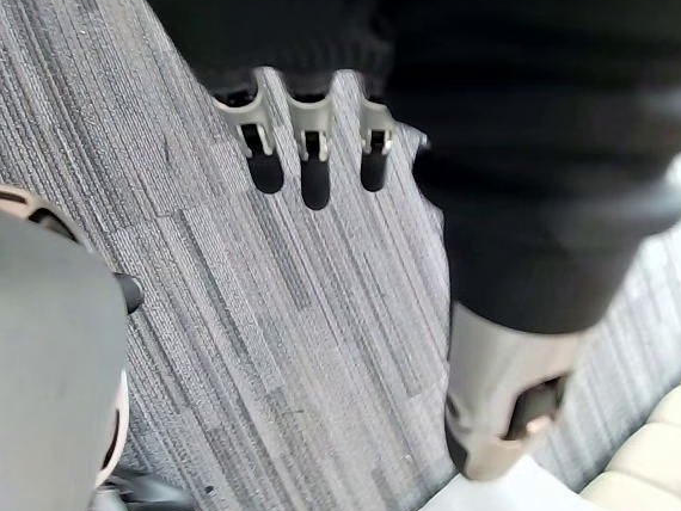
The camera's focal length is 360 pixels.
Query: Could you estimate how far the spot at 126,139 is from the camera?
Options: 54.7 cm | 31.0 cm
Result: 54.7 cm
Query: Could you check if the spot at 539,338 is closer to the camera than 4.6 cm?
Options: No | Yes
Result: No
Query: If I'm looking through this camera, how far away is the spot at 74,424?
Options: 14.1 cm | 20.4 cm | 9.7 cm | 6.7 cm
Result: 14.1 cm
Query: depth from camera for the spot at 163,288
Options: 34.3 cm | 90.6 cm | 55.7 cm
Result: 55.7 cm
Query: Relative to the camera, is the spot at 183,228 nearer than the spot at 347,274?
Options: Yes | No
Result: Yes
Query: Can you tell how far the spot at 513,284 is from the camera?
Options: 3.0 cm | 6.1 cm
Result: 6.1 cm
